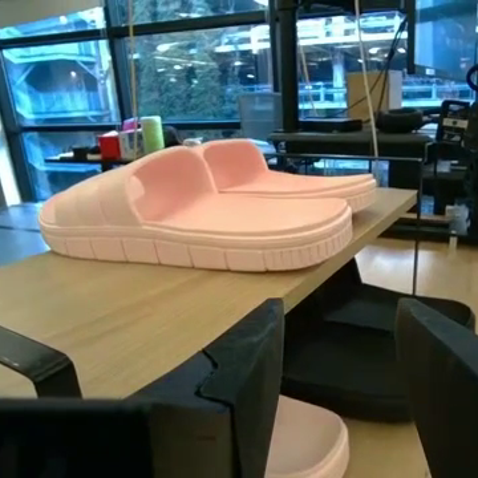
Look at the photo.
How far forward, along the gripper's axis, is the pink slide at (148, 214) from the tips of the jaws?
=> approx. 18.3 cm
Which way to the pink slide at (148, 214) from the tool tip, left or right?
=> left
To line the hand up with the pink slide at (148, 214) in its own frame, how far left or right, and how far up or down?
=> 11.7 cm left; 2.6 cm down
